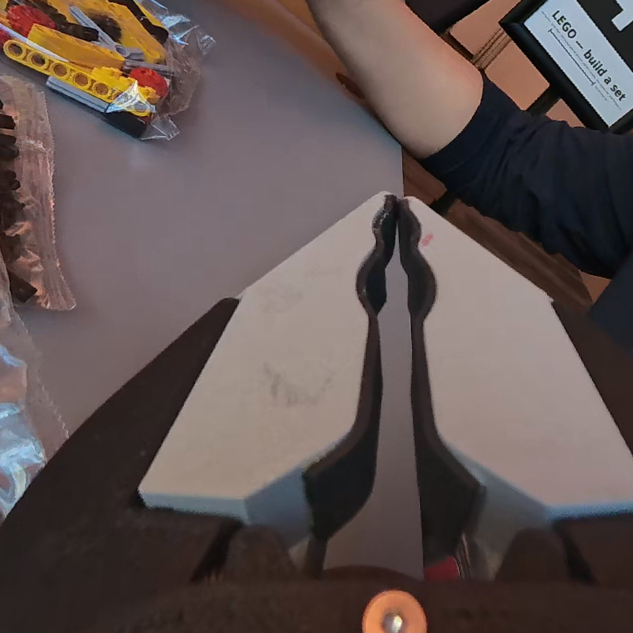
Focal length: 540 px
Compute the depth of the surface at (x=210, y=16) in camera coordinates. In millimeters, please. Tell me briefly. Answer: The surface at (x=210, y=16) appears at a camera distance of 391 mm.
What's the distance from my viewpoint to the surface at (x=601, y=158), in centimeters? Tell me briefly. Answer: The surface at (x=601, y=158) lies at roughly 41.3 cm from the camera.
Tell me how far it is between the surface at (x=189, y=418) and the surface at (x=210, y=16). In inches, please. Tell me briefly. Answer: Going straight from the surface at (x=189, y=418) to the surface at (x=210, y=16) covers 15.6 in.
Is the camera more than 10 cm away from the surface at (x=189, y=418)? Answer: no
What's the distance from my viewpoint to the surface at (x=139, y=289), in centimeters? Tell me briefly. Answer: The distance from the camera to the surface at (x=139, y=289) is 19.7 cm.
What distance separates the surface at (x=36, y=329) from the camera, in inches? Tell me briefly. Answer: Along the camera's viewing axis, the surface at (x=36, y=329) is 6.6 in out.
